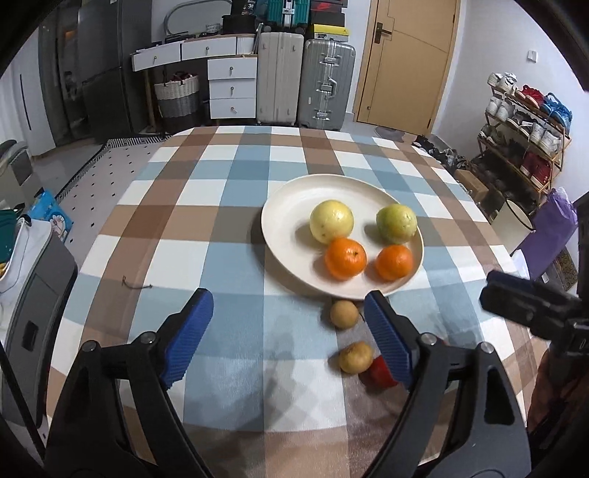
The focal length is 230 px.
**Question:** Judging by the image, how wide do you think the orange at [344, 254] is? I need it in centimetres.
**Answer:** roughly 4.1 centimetres

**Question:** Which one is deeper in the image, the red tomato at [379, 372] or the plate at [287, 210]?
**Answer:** Looks like the plate.

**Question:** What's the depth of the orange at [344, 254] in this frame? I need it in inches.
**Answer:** It's roughly 8.3 inches from the lens.

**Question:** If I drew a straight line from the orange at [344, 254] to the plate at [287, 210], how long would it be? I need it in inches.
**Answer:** About 4.2 inches, straight-line.

